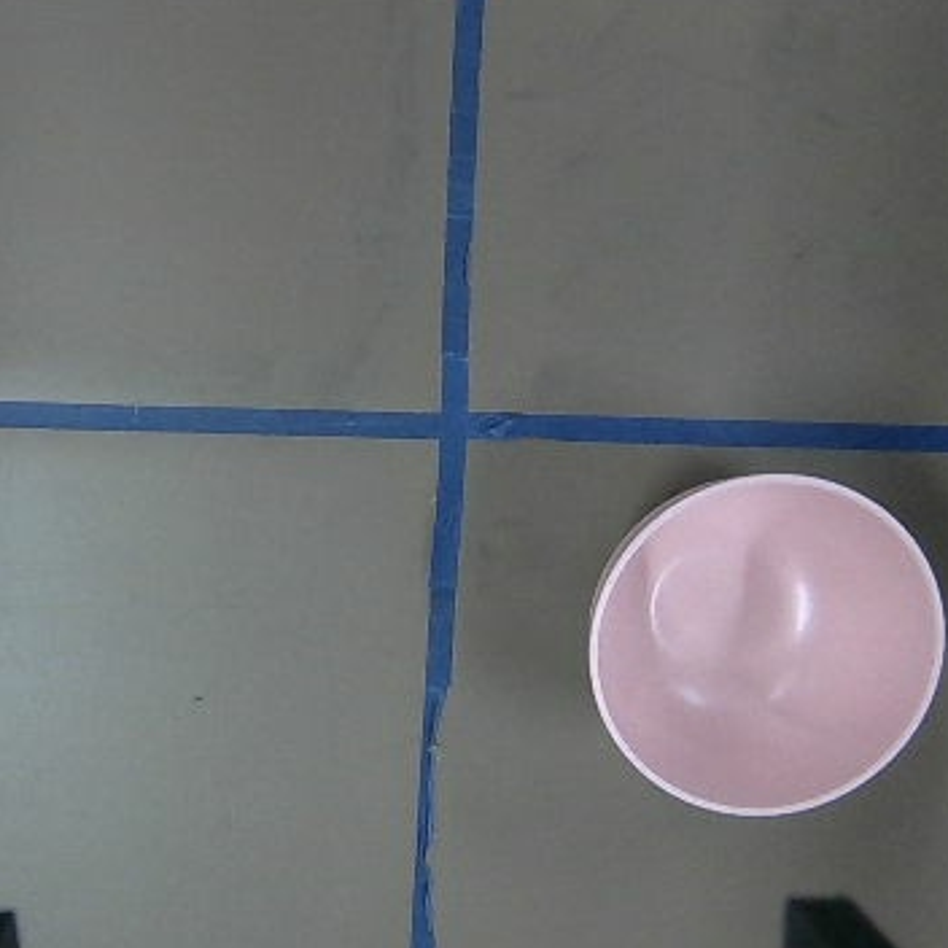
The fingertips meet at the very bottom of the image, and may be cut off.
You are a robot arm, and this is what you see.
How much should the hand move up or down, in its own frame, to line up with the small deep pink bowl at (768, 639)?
3.4 centimetres down
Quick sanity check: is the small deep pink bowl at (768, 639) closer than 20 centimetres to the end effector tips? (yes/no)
no
